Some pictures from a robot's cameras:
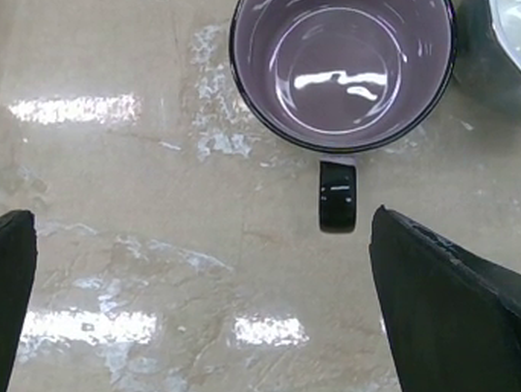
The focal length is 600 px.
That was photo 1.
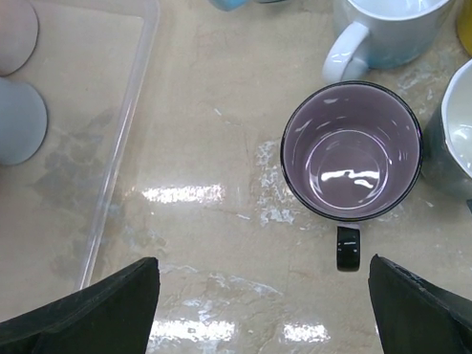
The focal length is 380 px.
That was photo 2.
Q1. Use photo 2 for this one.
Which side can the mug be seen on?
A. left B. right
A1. B

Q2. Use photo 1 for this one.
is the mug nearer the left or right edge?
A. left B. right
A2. B

